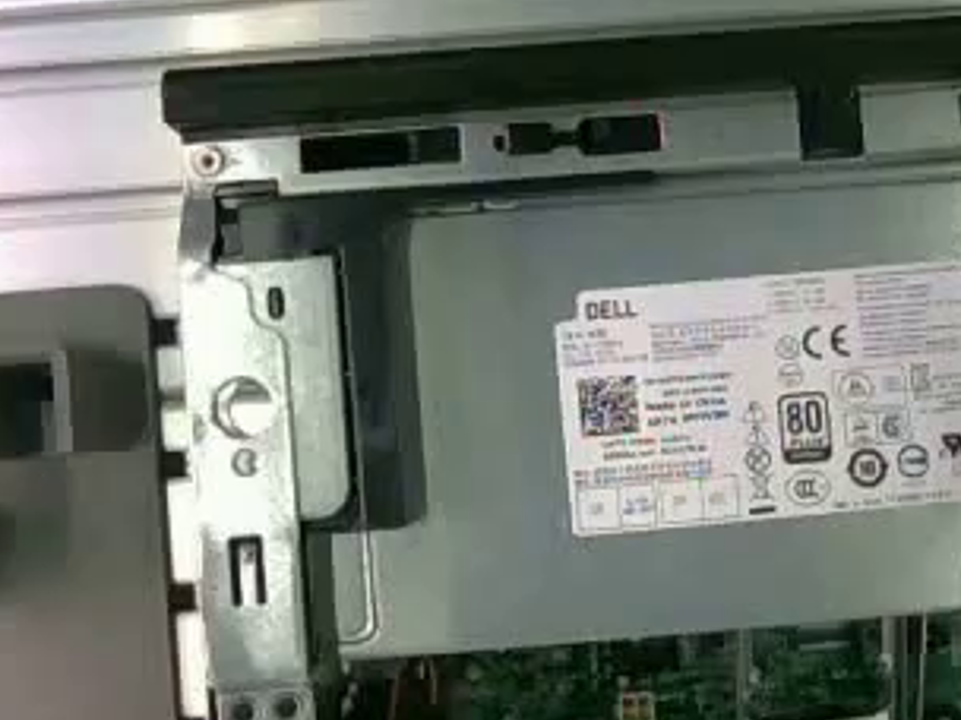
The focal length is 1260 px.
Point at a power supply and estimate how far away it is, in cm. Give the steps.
Location: (703, 418)
Edge pixels: (679, 179), (715, 625)
Span in the image = √((715 - 679)² + (625 - 179)²) = 447 px
True span ≈ 7.8 cm
Distance from the camera = focal length × true span / span in the image = 1260 × 7.8 / 447 = 22.0 cm
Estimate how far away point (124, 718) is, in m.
0.366
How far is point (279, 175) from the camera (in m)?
0.210
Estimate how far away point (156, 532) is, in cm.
36.9
